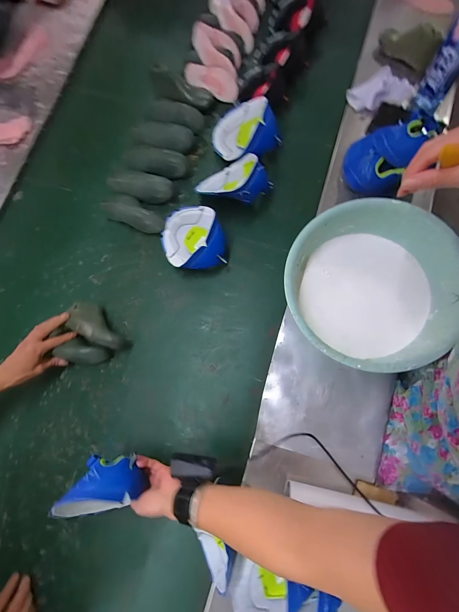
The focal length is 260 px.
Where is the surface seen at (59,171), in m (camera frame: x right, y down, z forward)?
(-0.453, -0.346, 0.762)

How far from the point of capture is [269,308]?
60.9 cm

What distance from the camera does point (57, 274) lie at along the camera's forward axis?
0.682 meters

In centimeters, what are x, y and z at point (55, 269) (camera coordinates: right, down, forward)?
(-43.9, -8.2, 68.6)

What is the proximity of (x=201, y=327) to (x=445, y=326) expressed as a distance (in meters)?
0.465

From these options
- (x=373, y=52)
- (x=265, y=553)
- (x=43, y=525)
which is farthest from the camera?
(x=373, y=52)

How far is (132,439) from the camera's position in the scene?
535 millimetres

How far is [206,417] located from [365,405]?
0.327m

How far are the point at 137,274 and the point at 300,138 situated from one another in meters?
0.545

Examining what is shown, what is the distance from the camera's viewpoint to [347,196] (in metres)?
0.657

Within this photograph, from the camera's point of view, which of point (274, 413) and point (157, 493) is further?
point (274, 413)

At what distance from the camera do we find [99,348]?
0.574 metres

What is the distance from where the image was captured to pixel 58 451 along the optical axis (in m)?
0.551

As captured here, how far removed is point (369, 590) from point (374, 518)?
0.198 feet

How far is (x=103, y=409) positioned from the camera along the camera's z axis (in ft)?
1.849

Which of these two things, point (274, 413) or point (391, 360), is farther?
point (274, 413)

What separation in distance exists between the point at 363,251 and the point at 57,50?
3.216 feet

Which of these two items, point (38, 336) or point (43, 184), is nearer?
point (38, 336)

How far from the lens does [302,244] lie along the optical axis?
49.8 cm

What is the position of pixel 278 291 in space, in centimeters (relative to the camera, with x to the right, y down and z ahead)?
(11.5, -2.5, 62.3)

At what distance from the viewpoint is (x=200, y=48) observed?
0.774m

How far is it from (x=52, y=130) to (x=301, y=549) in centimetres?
106.4

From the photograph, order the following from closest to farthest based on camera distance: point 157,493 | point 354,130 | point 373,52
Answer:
1. point 157,493
2. point 354,130
3. point 373,52
